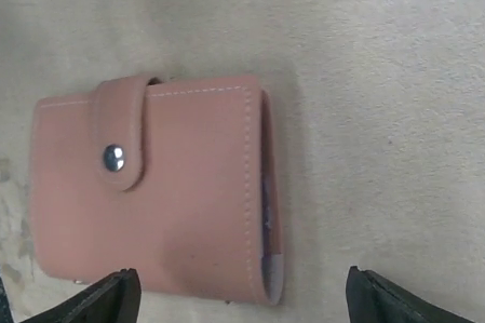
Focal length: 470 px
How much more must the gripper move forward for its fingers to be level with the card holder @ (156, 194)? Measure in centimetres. ~3.4 centimetres.
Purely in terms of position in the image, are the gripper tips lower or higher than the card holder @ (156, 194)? Lower.
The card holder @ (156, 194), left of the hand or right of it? Left.
